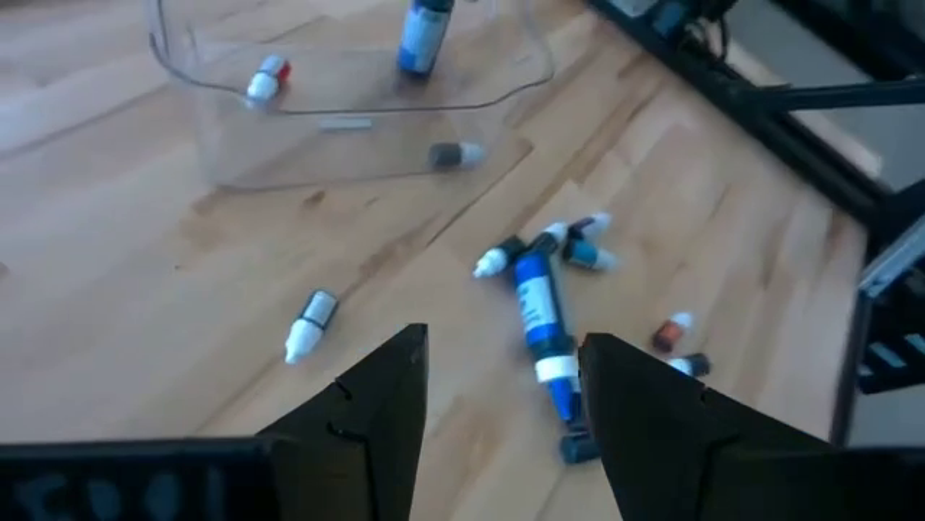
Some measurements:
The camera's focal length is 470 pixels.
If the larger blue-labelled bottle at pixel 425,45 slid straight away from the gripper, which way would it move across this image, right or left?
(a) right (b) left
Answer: b
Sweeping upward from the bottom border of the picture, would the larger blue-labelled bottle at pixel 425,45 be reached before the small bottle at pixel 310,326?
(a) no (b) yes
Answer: a
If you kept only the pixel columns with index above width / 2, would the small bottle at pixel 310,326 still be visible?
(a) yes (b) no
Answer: b
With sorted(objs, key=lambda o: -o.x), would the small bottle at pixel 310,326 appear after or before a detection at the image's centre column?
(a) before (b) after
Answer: b
